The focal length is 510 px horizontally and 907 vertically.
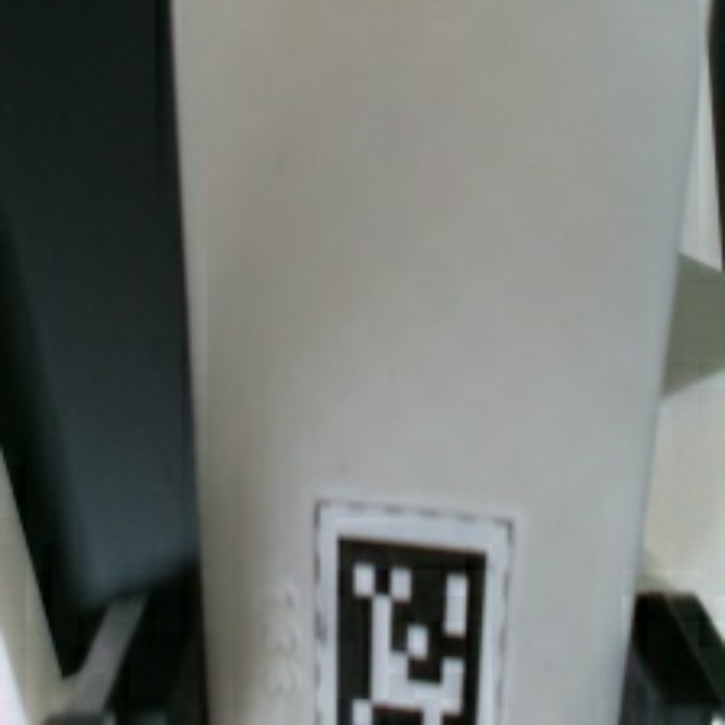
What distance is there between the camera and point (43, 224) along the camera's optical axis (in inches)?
10.45

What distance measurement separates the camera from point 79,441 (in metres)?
0.28

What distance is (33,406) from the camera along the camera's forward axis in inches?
11.01

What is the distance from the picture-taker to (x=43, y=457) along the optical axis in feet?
0.93

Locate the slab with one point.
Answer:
[406,292]

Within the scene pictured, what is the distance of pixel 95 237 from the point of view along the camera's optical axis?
26.6 cm

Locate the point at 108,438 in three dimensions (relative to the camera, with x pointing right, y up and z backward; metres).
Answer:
(-0.142, -0.025, -0.282)

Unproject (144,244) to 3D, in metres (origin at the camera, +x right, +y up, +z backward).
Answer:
(-0.116, 0.033, -0.267)

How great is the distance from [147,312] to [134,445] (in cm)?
4.4

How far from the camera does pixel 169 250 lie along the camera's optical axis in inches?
10.52

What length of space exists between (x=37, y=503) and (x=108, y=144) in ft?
0.40

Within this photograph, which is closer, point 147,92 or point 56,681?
point 147,92

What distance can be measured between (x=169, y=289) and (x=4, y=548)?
11.2cm

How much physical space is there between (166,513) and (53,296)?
0.09m

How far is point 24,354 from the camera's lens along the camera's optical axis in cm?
27.5

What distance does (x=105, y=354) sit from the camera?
27.5cm
